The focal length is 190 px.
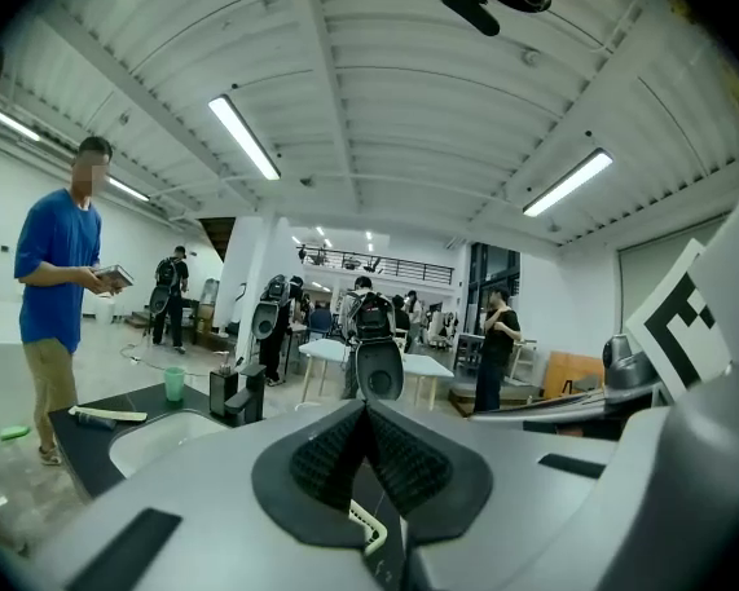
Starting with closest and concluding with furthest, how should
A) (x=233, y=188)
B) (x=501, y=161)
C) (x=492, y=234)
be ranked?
(x=501, y=161) < (x=233, y=188) < (x=492, y=234)

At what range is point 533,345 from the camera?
10.781 feet

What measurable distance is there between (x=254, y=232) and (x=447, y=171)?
3626 mm

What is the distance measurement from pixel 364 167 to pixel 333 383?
3.088 m

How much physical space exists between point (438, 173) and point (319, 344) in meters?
2.571

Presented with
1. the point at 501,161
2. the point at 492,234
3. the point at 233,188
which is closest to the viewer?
the point at 501,161

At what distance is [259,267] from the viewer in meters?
3.141

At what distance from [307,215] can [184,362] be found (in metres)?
3.215

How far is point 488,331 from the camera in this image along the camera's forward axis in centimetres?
203.2

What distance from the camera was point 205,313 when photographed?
3.269 metres

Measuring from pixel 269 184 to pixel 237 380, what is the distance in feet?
11.130

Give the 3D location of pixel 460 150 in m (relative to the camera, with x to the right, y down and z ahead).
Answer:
(0.998, -1.601, 1.797)

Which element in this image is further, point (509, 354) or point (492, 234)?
point (492, 234)

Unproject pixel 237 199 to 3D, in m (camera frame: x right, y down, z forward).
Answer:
(-2.606, -1.946, 3.266)

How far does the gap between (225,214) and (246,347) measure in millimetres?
2759

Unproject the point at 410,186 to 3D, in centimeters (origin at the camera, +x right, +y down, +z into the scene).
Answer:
(59.9, -156.9, 262.0)

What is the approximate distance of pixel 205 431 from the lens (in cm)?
40.0

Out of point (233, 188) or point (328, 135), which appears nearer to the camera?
point (328, 135)

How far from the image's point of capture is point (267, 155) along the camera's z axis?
1.812 meters

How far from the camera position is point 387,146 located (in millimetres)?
1954

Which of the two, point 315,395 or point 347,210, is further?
point 347,210

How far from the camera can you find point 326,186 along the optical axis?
2.851 meters

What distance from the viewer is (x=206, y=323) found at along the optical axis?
3240mm
